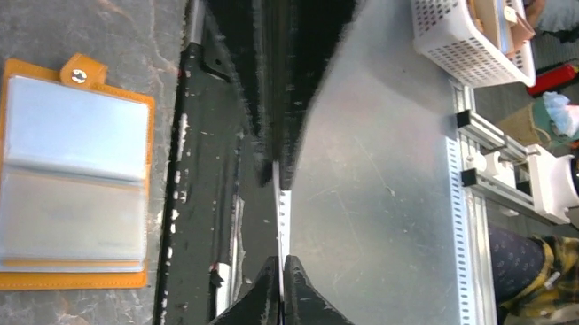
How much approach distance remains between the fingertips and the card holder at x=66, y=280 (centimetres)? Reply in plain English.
Projected onto the approach axis, the distance from the fingertips to the card holder at x=66, y=280 comes to 5.3 centimetres.
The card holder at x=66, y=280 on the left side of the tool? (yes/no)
Yes
